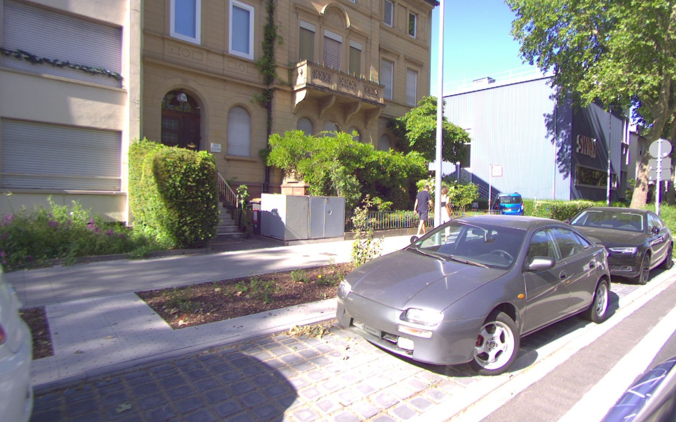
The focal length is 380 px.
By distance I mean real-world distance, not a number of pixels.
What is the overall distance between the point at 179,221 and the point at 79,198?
400cm

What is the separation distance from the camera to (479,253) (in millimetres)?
5401

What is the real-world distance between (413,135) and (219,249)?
10.8 meters

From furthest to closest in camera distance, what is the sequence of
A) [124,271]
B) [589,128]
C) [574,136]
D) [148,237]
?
[589,128], [574,136], [148,237], [124,271]

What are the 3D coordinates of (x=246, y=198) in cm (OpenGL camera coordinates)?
(-342, 45, -1404)

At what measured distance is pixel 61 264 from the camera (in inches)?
268

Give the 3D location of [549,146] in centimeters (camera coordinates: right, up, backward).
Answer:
(1885, 557, -3351)

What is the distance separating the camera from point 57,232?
7.16m

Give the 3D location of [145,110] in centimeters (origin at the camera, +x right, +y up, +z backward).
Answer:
(-604, 304, -1176)

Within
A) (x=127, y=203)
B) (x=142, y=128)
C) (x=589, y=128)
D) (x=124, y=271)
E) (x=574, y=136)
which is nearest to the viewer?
(x=124, y=271)

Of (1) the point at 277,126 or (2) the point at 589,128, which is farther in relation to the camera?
(2) the point at 589,128

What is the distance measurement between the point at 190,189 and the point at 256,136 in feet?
21.6

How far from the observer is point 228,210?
13213mm

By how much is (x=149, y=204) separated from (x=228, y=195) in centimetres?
483

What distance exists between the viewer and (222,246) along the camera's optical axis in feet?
31.0

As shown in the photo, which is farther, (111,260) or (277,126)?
(277,126)

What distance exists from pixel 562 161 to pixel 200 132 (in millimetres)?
31311

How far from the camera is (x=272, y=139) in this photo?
44.0 ft

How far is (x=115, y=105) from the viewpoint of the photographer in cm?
1043

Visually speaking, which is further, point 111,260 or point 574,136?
point 574,136

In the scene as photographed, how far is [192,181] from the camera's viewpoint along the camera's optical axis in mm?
8144

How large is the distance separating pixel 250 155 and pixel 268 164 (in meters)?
0.95

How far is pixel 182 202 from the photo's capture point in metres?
8.06
